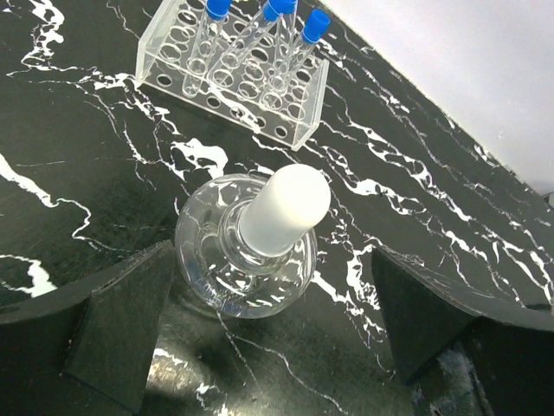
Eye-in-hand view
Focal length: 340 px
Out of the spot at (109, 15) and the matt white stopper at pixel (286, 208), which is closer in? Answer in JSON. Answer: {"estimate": "matt white stopper at pixel (286, 208)"}
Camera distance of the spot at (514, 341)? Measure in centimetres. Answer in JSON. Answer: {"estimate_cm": 6}
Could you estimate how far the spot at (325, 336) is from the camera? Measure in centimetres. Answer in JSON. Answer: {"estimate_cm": 23}
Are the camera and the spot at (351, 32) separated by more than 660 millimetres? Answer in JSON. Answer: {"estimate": false}
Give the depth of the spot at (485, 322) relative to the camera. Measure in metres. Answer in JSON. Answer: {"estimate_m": 0.07}
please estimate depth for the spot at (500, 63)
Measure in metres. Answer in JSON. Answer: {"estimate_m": 0.39}
